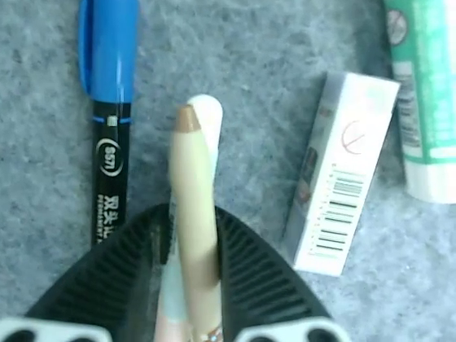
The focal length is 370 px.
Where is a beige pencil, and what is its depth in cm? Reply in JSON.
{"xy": [195, 172], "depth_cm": 9.5}
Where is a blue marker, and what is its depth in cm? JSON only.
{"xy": [109, 41], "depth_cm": 9.7}
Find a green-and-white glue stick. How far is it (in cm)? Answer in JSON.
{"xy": [423, 74], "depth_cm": 9.8}
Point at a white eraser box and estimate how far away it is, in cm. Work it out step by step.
Position in the image: (342, 172)
Endpoints: (309, 271), (365, 75)
Size in the image = sqrt((365 - 309)^2 + (271 - 75)^2) = 204 px
Physical size: about 5.9 cm
Distance = focal length * physical size / size in the image = 370 * 5.9 / 204 = 10.7 cm
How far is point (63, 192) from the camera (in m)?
0.118
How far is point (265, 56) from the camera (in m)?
0.110
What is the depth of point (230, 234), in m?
0.106
